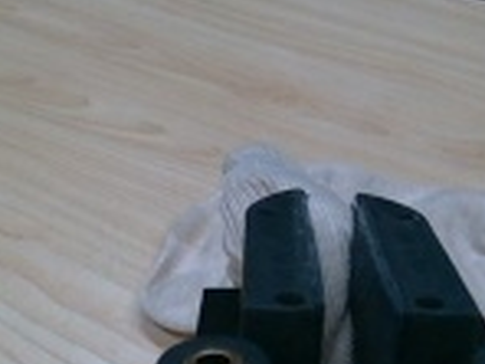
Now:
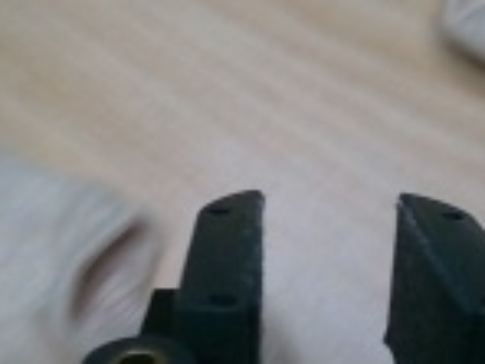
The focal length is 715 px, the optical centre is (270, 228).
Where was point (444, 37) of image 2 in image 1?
[140, 307]
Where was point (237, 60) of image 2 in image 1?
out of view
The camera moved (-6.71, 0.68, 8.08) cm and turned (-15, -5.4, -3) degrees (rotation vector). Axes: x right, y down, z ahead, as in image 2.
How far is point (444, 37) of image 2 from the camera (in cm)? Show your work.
Match in image 1: (140, 307)
Lens distortion: small
Without the rotation = (140, 307) rotated by (15, 5.4, 3) degrees = (209, 114)
Shift in x = 209 - 444 = -235 px
Pixels from centre = 209 - 270 = -61 px
Depth = (focal length × move right - pixels from centre × move ahead) / shift = (715 × (-6.71) - (-61) × 8.08) / (-235) = (-4797.65 - (-492.88)) / (-235) = -4304.77 / (-235) = 18.3 cm
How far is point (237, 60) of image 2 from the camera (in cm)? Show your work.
Match in image 1: out of view, so can't triangulate
Estimated depth ≈ 18.6 cm
